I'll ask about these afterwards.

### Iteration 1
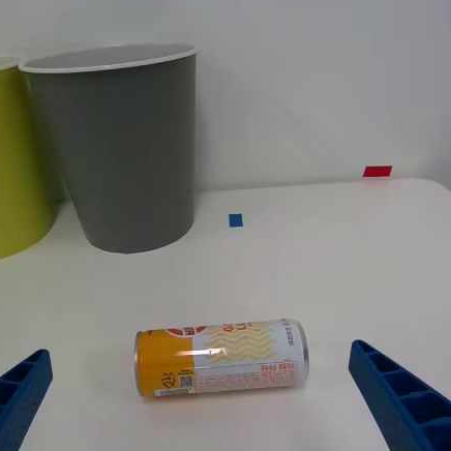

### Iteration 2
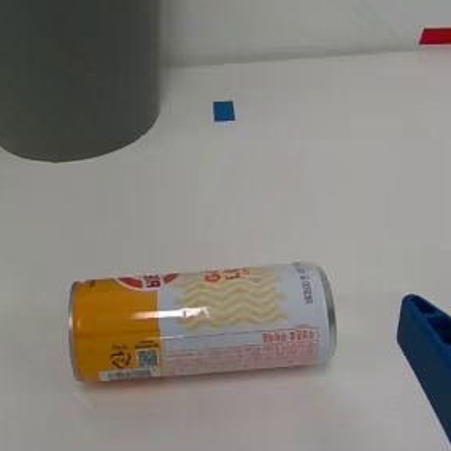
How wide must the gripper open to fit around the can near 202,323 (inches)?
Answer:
2.1 in
